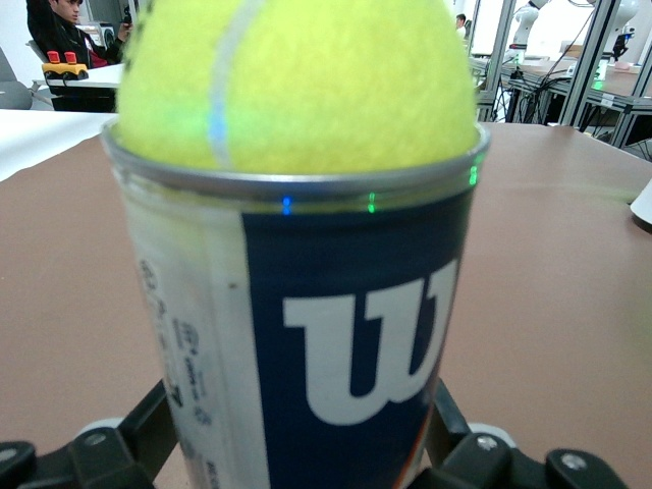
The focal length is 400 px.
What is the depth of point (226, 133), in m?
0.066
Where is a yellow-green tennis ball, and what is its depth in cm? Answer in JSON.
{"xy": [297, 87], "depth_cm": 6.5}
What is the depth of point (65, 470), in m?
0.097
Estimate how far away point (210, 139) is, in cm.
6.7
